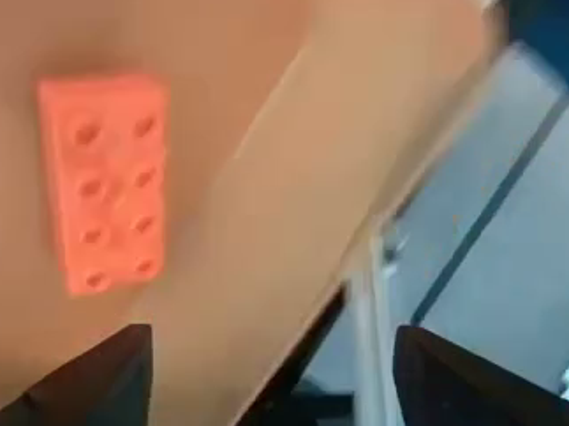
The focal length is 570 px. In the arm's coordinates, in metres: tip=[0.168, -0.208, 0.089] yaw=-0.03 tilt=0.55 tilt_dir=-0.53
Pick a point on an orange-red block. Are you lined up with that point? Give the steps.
Orange-red block: pixel (103, 183)
Spot straight below the gripper: (127, 172)
Error right in the image ≈ -0.008 m
Error up in the image ≈ -0.002 m
Image right, in the arm's axes = (cos(yaw), sin(yaw)) = (cos(-0.03), sin(-0.03)) = (1.000, -0.030)
Image up, in the arm's axes = (-sin(yaw), cos(yaw)) = (0.030, 1.000)
Move = error right × image right + error up × image up = -0.008 × (1.000, -0.030) + (-0.002) × (0.030, 1.000) = (-0.008, -0.002) m
Goal = tip + move = (0.168, -0.208) + (-0.008, -0.002) = (0.160, -0.210) m
Distance to move = √((-0.008)² + (-0.002)²) = 0.008 m
Lined up (within 0.02 m)? 0.008 < 0.02, so yes
